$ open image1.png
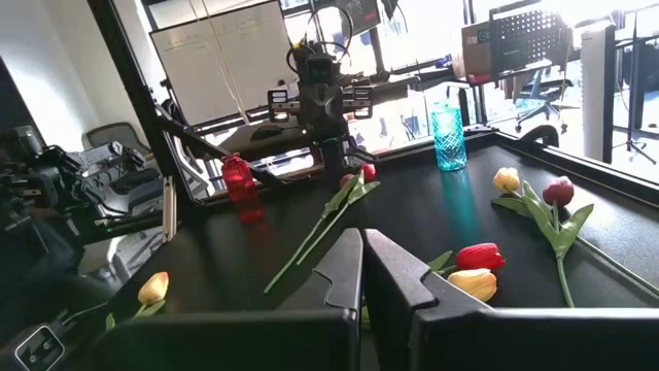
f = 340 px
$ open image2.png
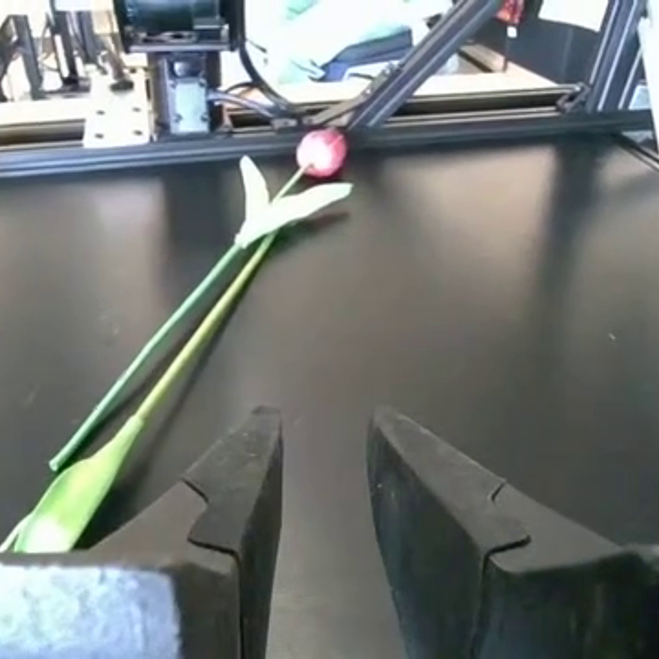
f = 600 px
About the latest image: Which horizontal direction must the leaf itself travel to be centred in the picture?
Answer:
right
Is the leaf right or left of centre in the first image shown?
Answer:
right
